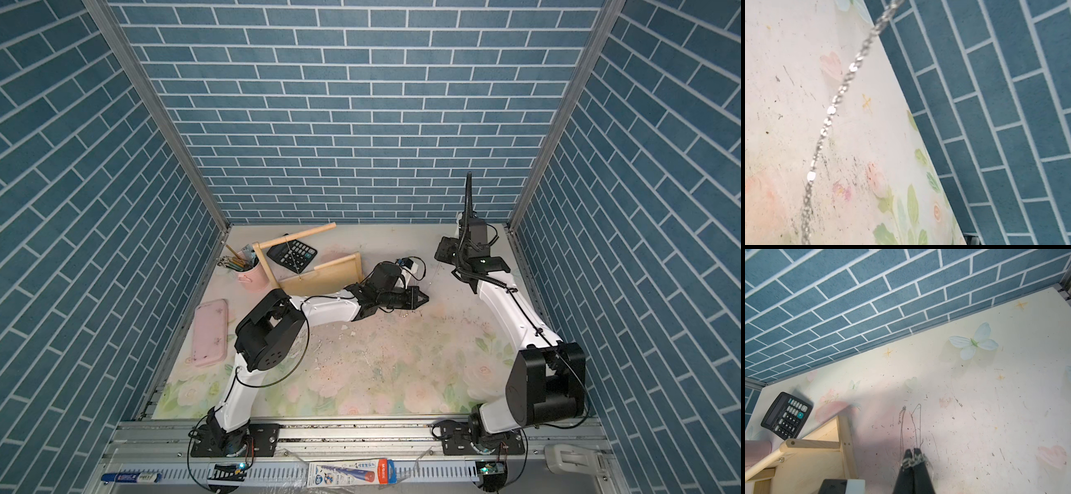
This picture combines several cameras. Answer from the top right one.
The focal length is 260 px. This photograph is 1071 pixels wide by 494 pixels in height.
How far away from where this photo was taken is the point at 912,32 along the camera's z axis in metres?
0.458

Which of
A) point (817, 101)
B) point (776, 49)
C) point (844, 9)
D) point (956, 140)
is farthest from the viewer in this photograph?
point (956, 140)

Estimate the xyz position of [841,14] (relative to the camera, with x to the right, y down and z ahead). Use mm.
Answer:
(-84, -126, 326)

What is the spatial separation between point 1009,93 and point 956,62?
0.283 ft

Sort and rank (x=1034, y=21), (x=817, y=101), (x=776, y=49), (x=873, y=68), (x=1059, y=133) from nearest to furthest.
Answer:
(x=776, y=49) < (x=817, y=101) < (x=873, y=68) < (x=1034, y=21) < (x=1059, y=133)

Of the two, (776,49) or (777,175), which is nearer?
(777,175)

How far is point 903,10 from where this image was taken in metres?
0.449

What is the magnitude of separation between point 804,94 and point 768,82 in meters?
0.040

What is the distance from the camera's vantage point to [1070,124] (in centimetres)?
45.7

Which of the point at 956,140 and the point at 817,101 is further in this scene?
the point at 956,140

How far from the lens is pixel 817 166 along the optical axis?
0.220m

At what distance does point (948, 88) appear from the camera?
479 mm

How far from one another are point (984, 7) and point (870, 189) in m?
0.290

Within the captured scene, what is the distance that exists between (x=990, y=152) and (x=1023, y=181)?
0.209ft

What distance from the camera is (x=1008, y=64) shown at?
17.51 inches

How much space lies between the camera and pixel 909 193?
36.7 cm

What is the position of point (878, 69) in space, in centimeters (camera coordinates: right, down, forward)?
(-4.4, -6.9, 37.8)

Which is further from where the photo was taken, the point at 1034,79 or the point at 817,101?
the point at 1034,79

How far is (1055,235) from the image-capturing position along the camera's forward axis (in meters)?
0.526

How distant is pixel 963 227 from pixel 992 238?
5.0 cm

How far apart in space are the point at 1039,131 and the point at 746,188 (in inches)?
16.81

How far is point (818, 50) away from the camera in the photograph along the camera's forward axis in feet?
0.868

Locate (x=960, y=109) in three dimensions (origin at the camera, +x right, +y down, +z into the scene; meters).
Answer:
(0.076, -0.019, 0.485)
